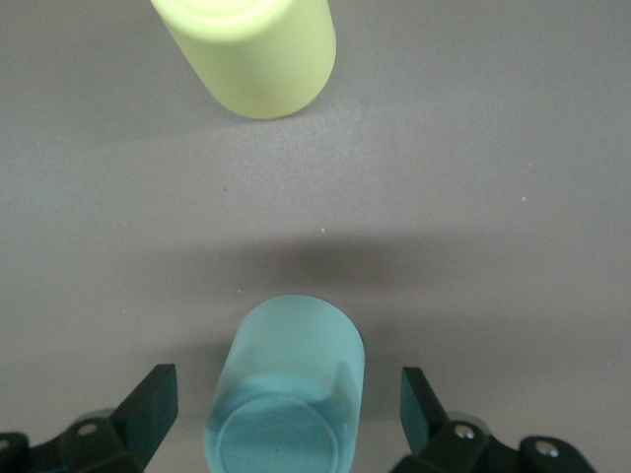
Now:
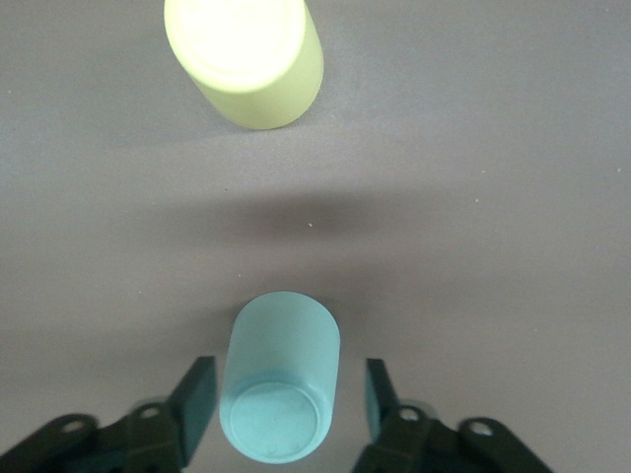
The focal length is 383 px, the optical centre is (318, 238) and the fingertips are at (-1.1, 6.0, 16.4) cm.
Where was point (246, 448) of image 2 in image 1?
out of view
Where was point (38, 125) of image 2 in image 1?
[20, 123]
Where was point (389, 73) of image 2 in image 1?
[413, 51]
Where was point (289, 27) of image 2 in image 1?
out of view
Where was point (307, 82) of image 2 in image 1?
[315, 51]
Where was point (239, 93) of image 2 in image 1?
[225, 42]
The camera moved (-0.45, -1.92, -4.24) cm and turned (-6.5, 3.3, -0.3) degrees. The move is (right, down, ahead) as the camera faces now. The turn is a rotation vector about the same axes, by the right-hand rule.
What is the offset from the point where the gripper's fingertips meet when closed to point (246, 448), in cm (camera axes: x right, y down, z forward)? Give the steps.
Match in image 1: out of view, so can't triangulate
Depth: about 17.8 cm
Right of the camera = (x - centre x) * depth / focal length = (246 - 318) * 17.8 / 383 = -3.3 cm
Down from the camera = (y - centre y) * depth / focal length = (448 - 238) * 17.8 / 383 = 9.8 cm
Offset = (right, down, depth) - fingertips = (-3.3, 9.8, 17.8) - (-1.1, 6.0, 16.4) = (-2.2, 3.8, 1.4) cm
If I closed now, would that point be between the fingertips? no
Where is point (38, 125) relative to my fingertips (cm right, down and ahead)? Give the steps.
Match in image 1: (20, 123)
Lens distortion: small
Corrected for the turn = (20, 123) rotated by (6.5, -3.3, 0.3) degrees = (-31, 65)
Disparity in x = -31 - 38 = -69 px
Pixels from centre = -31 - 318 = -349 px
Depth = (focal length * move right - pixels from centre * move ahead) / disparity = (383 * (-0.45) - (-349) * (-4.24)) / (-69) = (-172.35 - 1479.76) / (-69) = -1652.11 / (-69) = 23.9 cm
Right of the camera: about -17.7 cm
Down from the camera: about -7.1 cm
Offset = (right, down, depth) - fingertips = (-17.7, -7.1, 23.9) - (-1.1, 6.0, 16.4) = (-16.6, -13.1, 7.5) cm
If I closed now, would that point be between the fingertips? no
